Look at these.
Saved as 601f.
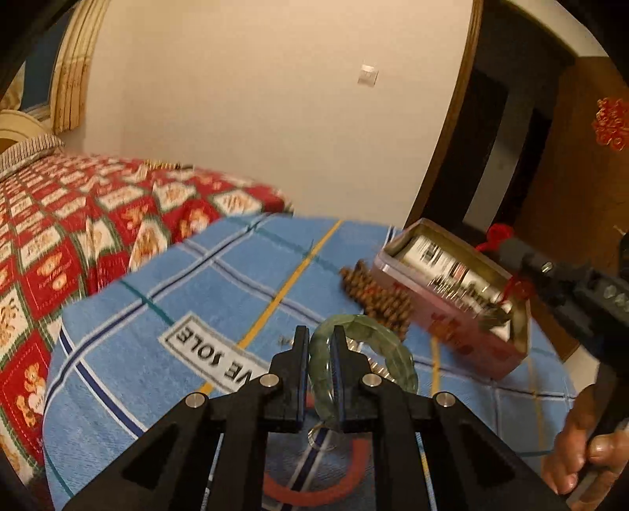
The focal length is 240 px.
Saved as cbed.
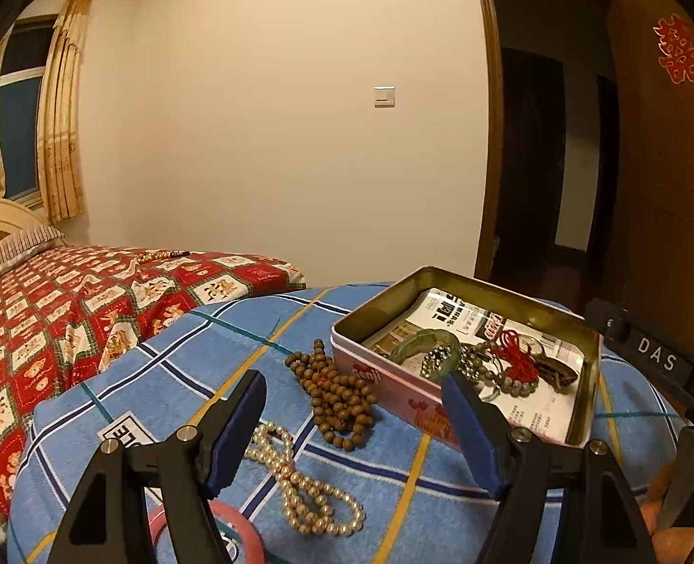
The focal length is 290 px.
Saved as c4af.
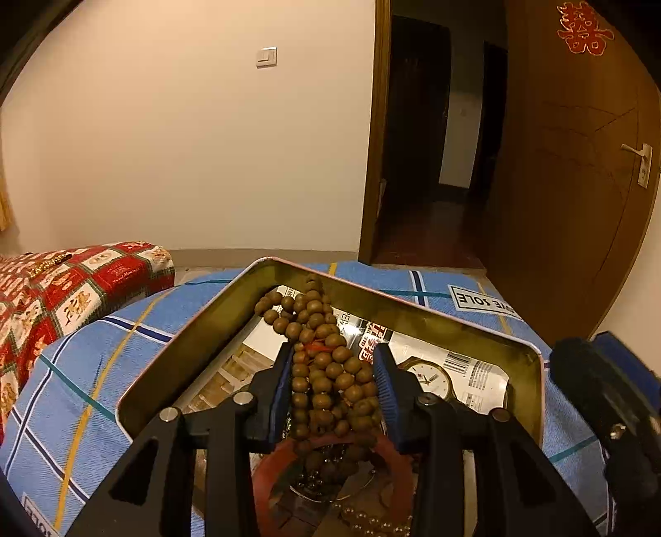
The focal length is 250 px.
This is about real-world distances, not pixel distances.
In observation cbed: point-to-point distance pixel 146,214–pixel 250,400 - 212.1 centimetres.
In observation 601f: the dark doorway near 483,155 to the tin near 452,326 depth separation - 188.3 centimetres.
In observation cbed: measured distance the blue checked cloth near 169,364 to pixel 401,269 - 119.4 centimetres.
